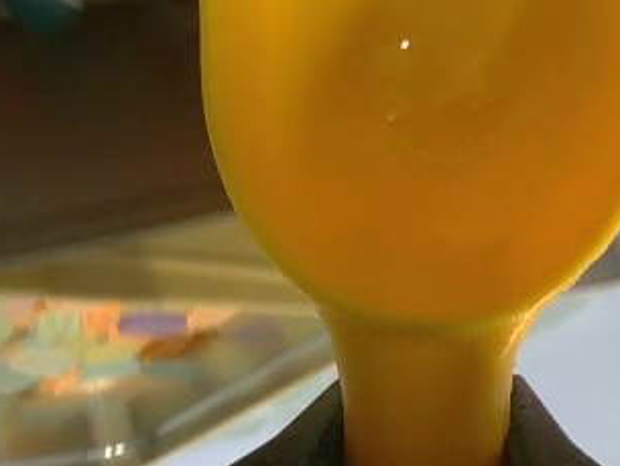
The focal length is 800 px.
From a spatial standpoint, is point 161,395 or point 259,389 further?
point 161,395

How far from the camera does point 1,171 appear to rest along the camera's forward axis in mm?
149

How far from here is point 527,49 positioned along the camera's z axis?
0.100 metres

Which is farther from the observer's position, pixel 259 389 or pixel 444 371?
pixel 259 389

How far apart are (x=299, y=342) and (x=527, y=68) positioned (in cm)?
24.2

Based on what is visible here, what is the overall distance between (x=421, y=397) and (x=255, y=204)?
0.107ft

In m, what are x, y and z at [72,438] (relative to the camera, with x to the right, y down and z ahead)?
(-0.105, 0.093, 0.378)

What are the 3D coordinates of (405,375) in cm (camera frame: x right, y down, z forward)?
(1.2, 1.8, 10.2)

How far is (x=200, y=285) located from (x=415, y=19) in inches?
5.31

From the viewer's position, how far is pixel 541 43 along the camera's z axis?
0.327 ft

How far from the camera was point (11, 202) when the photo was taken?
14.7 cm

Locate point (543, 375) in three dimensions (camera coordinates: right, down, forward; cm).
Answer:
(21.9, 13.4, 72.6)

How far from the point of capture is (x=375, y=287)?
10.1cm

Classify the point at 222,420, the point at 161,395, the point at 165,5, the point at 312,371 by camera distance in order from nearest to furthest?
the point at 165,5 → the point at 312,371 → the point at 222,420 → the point at 161,395

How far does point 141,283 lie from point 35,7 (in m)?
0.072

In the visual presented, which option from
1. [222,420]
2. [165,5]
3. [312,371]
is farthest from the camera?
[222,420]

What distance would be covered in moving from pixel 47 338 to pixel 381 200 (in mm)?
253

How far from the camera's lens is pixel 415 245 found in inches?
3.98

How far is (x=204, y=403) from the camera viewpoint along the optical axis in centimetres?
36.7

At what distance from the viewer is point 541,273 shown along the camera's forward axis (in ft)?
0.321

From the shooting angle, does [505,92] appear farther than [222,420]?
No

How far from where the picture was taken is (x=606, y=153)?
97mm

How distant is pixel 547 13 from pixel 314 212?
0.039 m
